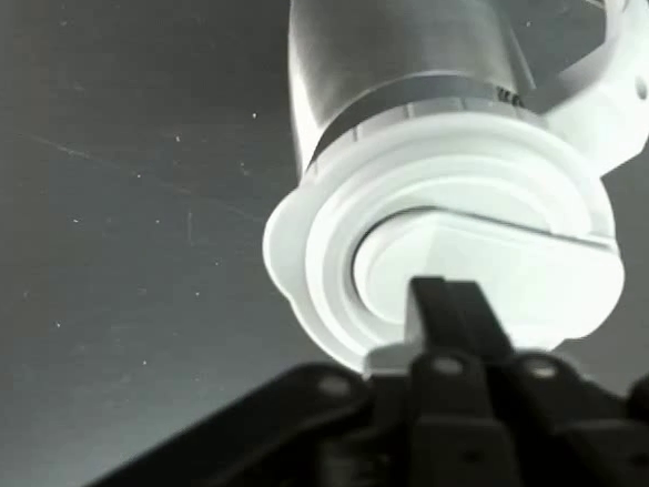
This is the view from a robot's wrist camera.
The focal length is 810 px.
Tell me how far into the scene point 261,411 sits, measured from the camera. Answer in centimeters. The camera is separated from point 261,411 by 11.3cm.
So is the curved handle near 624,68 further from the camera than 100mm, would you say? yes
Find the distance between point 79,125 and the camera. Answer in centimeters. Point 79,125 lies at roughly 45.5cm from the camera.
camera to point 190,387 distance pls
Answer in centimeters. Point 190,387 is at a depth of 56.3cm.
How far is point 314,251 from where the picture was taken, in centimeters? Seen from the camera, point 314,251 lies at a depth of 21.4cm.
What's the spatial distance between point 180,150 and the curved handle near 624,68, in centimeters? From point 180,150 to the curved handle near 624,68 it is 29.1cm.
